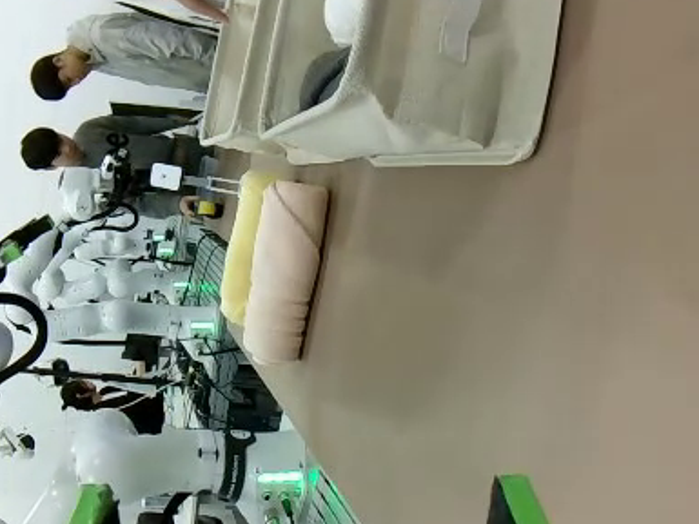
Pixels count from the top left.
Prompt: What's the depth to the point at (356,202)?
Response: Approximately 68.2 cm.

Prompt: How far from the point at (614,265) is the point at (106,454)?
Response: 90.5 cm

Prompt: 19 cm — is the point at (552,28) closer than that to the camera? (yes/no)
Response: no

